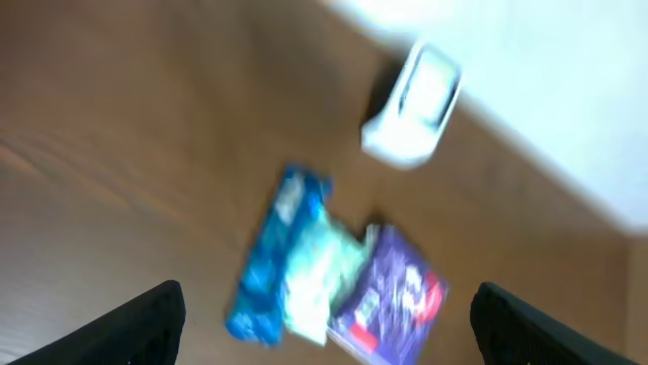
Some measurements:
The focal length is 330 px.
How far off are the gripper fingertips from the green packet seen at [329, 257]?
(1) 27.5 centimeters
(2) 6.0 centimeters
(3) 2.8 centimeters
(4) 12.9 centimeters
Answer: (1)
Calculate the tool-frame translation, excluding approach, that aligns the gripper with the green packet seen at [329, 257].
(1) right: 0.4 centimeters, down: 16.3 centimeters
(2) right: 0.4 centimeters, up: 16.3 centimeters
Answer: (1)
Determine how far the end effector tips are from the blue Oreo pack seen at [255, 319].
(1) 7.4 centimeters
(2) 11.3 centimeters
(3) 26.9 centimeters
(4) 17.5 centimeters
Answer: (3)
